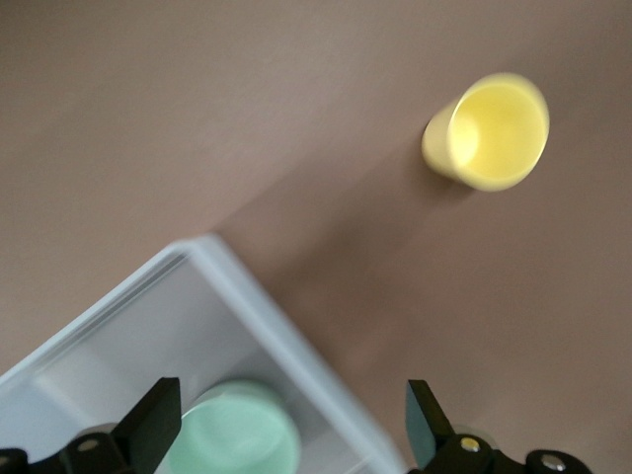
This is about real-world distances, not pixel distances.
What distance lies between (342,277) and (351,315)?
40 mm

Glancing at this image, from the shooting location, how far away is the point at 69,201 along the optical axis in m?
0.33

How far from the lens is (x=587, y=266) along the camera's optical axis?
0.39 m

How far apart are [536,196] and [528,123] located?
0.10 meters

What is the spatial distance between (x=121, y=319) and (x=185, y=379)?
8.4 centimetres

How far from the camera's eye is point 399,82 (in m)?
0.34

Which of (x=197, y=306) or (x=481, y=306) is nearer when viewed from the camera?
(x=197, y=306)

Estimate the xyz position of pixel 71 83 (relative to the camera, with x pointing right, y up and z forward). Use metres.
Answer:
(-0.204, 0.130, 0.312)

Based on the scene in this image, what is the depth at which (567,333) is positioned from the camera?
0.40 meters

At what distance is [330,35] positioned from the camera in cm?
32.2

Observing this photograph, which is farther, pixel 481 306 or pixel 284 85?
pixel 481 306

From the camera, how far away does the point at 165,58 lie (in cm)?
31.5

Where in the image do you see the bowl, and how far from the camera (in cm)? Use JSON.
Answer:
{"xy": [235, 436], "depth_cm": 38.3}

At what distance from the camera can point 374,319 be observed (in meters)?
0.38

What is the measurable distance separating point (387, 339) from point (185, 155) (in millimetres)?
260

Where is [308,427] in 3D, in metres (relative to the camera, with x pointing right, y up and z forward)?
(-0.011, -0.193, 0.396)

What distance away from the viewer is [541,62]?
0.34m
